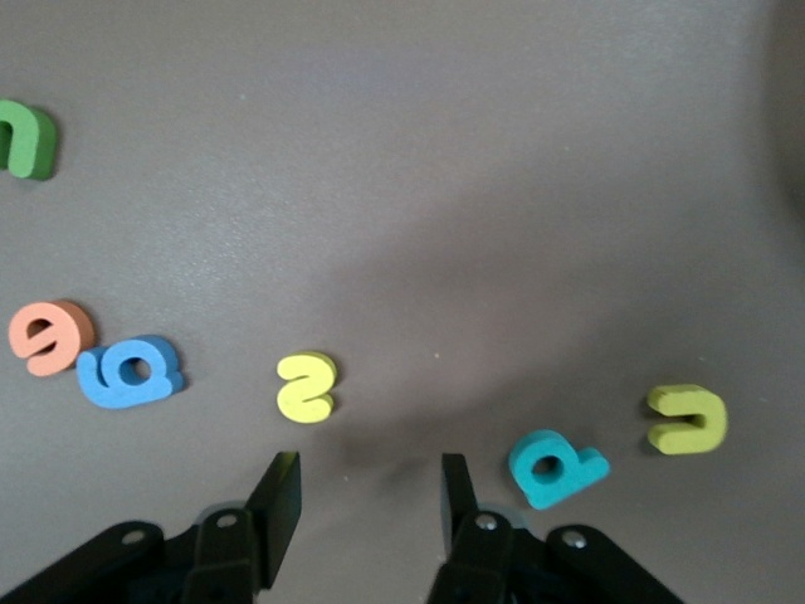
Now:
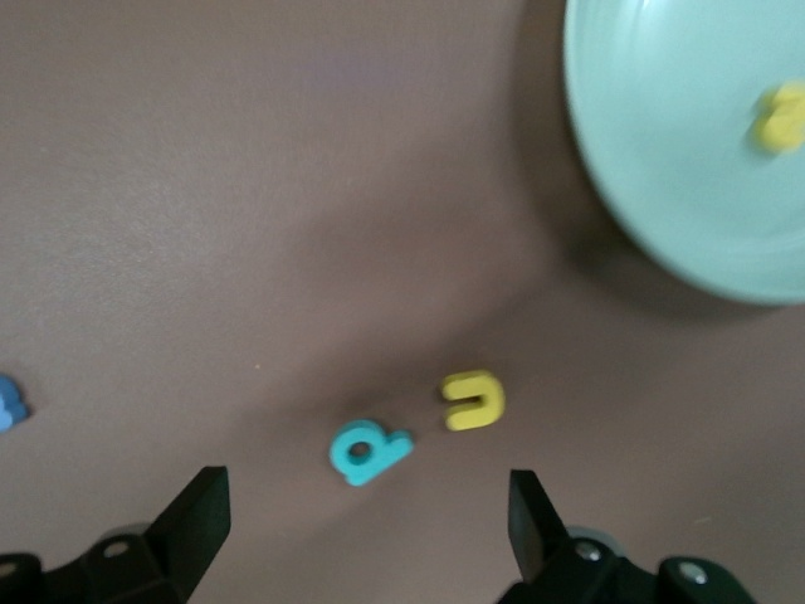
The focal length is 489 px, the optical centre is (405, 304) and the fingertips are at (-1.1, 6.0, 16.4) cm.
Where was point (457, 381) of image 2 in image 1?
[668, 395]
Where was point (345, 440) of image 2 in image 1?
[529, 452]
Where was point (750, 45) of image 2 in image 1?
out of view
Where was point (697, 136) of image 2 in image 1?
out of view
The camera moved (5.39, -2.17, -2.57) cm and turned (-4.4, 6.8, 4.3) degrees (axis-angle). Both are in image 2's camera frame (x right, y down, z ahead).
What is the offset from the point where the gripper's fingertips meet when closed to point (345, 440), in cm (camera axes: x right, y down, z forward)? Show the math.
Match in image 1: (529, 452)
Lens distortion: small
Without the rotation = (529, 452) rotated by (4.4, -6.8, -4.3) degrees = (476, 402)
Parallax in x = 476 - 345 = 131 px
Pixels from centre = 476 - 405 = 71 px
Depth = (focal length · move right - pixels from centre · move ahead) / parallax = (489 · 5.39 - 71 · (-2.57)) / 131 = (2635.71 - (-182.47)) / 131 = 2818.18 / 131 = 21.5 cm
Right of the camera = (x - centre x) · depth / focal length = (345 - 405) · 21.5 / 489 = -2.6 cm
Down from the camera = (y - centre y) · depth / focal length = (440 - 304) · 21.5 / 489 = 6.0 cm
Offset = (right, down, depth) - fingertips = (-2.6, 6.0, 21.5) - (-1.1, 6.0, 16.4) = (-1.5, 0.0, 5.1) cm
Would closing now pinch that exact spot? no
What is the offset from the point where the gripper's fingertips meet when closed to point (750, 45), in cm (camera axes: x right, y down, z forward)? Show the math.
Match in image 1: out of view, so can't triangulate
Depth ≈ 19.6 cm
Right of the camera ≈ 14.0 cm
Down from the camera ≈ -10.5 cm
Offset = (right, down, depth) - fingertips = (14.0, -10.5, 19.6) - (-1.1, 6.0, 16.4) = (15.1, -16.5, 3.2) cm
Would closing now pinch that exact spot? no
